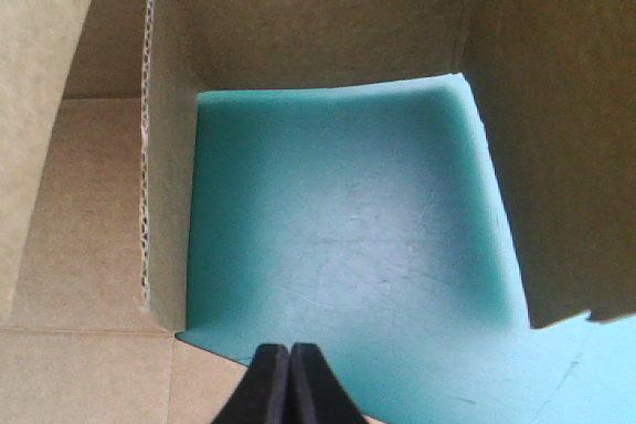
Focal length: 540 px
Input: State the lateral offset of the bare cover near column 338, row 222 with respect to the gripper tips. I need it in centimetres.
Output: 2.0 centimetres right.
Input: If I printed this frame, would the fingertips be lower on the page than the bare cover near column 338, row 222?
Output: Yes.
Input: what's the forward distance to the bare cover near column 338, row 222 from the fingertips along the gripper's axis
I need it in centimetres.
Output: Approximately 9.5 centimetres.
